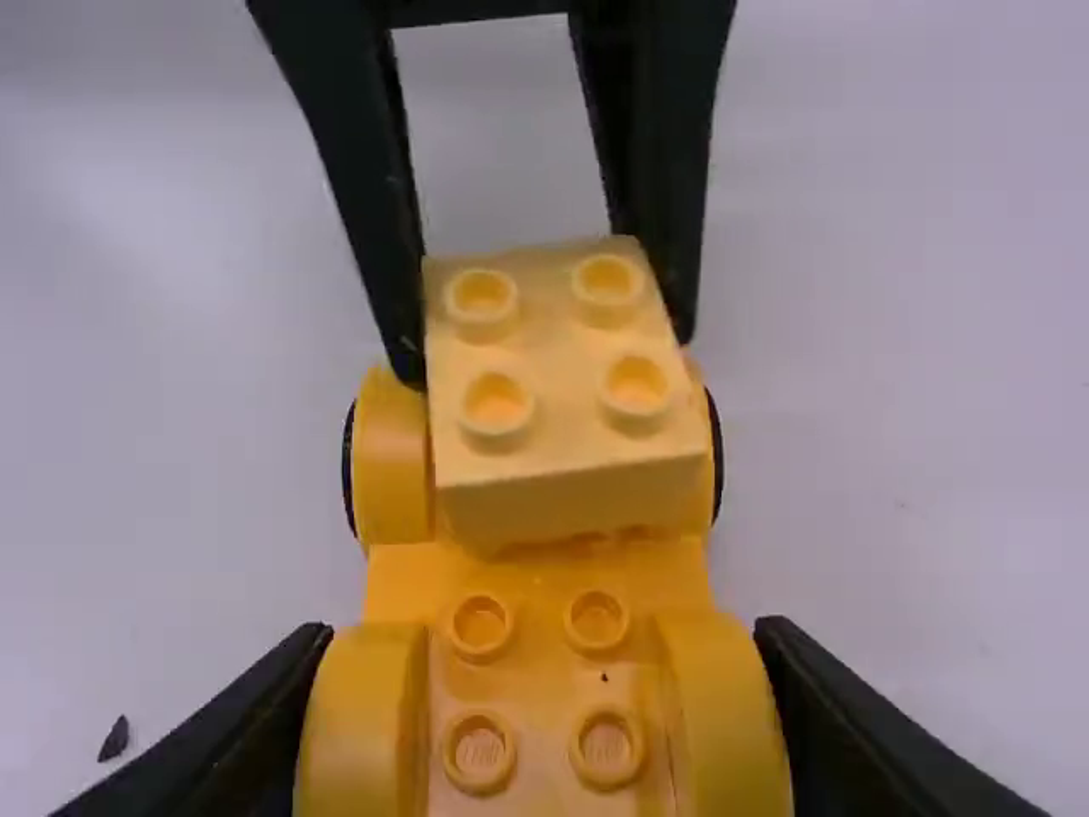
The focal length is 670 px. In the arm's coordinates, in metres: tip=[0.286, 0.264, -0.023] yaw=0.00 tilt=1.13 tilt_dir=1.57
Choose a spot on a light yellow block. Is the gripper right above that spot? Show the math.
Light yellow block: at (545, 366)
Going straight down, the gripper lands at: (551, 661)
Offset right in the image ~ 0.000 m
Offset up in the image ~ 0.027 m
Image right, in the arm's axes = (cos(yaw), sin(yaw)) = (cos(0.00), sin(0.00)) = (1.000, 0.000)
Image up, in the arm's axes = (-sin(yaw), cos(yaw)) = (0.000, 1.000)
Move = offset right * image right + offset up * image up = 0.000 * (1.000, 0.000) + 0.027 * (0.000, 1.000) = (0.000, 0.027) m
New position = tip + move = (0.286, 0.264) + (0.000, 0.027) = (0.286, 0.291) m
Length of the move = sqrt(0.000**2 + 0.027**2) = 0.027 m
Lined up (within 0.02 m)? 0.027 >= 0.02, so no
